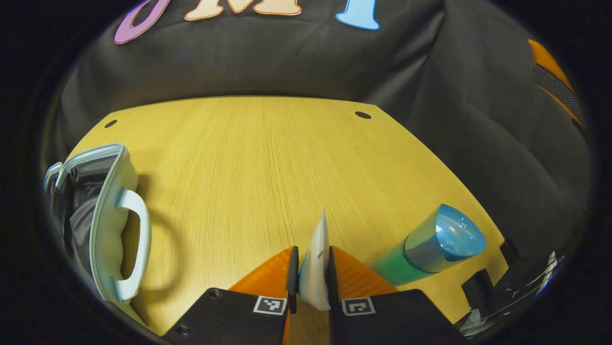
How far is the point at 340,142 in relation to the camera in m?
0.374

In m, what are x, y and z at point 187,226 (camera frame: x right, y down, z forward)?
(-0.143, 0.073, 0.180)

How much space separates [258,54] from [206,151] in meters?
0.365

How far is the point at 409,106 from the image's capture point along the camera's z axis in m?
0.595

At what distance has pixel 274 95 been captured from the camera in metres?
0.537

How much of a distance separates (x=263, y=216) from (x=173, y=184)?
0.492ft

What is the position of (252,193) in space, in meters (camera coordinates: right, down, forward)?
(-0.072, 0.031, 0.240)

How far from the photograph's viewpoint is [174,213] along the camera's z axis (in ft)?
0.615

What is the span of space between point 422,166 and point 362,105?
36.4 centimetres

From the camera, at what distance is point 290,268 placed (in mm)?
106

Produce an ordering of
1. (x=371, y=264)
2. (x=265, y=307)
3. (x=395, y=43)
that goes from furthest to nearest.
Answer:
1. (x=395, y=43)
2. (x=371, y=264)
3. (x=265, y=307)

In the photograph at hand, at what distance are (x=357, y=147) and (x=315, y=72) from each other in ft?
1.112

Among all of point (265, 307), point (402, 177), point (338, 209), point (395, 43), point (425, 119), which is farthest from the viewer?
point (425, 119)

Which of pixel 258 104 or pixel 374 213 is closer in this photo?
pixel 374 213

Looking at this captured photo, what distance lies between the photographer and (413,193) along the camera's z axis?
28.4cm

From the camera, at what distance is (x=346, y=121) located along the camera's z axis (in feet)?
1.509

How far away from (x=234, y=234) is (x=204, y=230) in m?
0.038

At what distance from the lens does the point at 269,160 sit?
296mm

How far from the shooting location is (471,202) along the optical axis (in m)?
0.288

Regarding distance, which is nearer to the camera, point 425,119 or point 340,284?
point 340,284

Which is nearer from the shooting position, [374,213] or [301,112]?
[374,213]

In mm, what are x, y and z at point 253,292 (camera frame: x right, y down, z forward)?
(-29, 71, 75)

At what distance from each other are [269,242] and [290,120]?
0.321 meters
